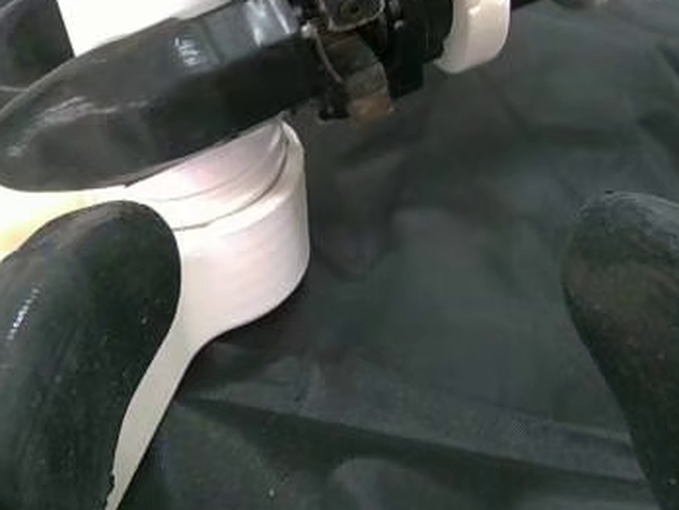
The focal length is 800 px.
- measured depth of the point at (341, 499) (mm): 195
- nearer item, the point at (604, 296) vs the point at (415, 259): point at (604, 296)
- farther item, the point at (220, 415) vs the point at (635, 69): point at (635, 69)
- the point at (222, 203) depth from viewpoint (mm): 197
